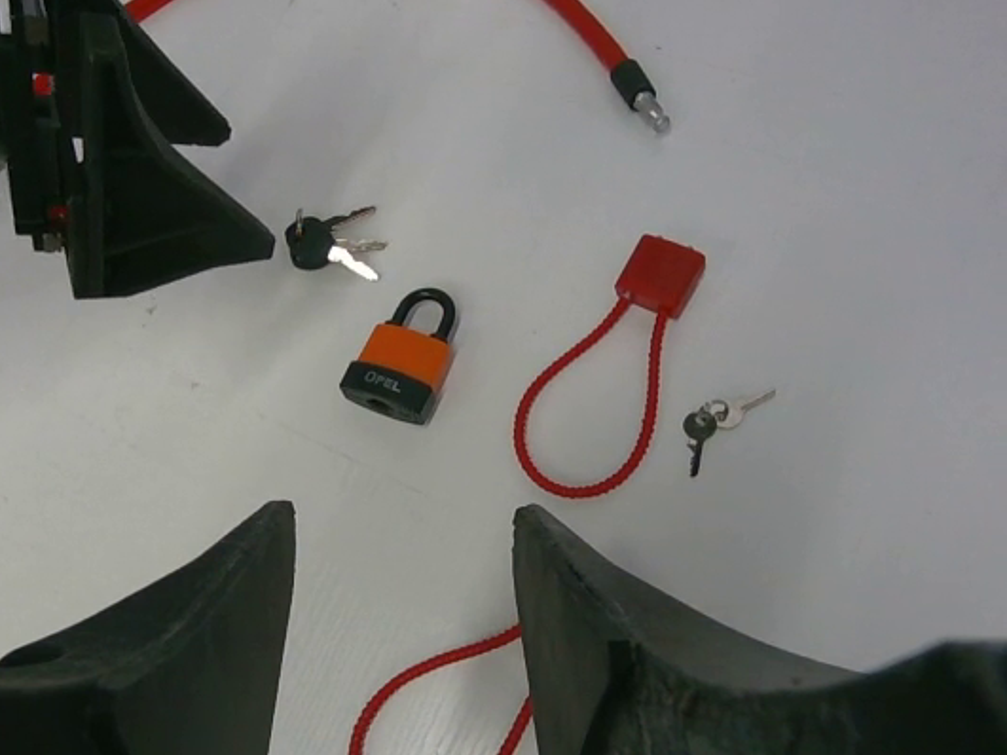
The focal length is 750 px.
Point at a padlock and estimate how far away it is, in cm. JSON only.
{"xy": [397, 374], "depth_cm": 36.4}
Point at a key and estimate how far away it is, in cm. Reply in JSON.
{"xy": [700, 422], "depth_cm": 34.8}
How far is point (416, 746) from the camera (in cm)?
32.6
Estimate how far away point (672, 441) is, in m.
0.349
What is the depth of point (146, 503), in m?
0.395
